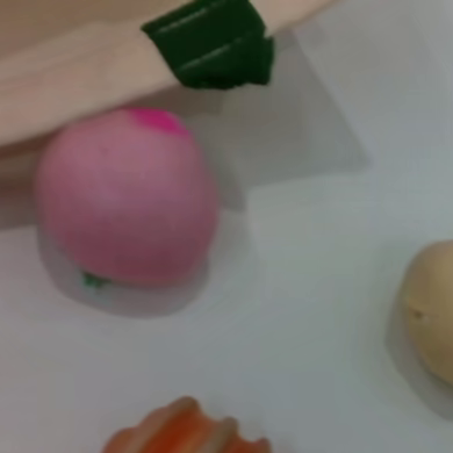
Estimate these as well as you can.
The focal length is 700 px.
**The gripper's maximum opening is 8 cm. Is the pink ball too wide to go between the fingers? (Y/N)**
N.

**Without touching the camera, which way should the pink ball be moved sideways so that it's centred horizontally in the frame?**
Right.

